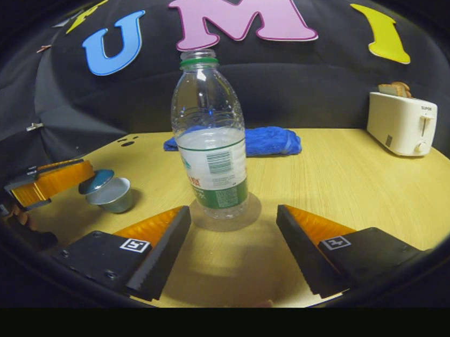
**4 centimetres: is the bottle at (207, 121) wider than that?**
yep

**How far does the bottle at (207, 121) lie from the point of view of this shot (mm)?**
149 millimetres

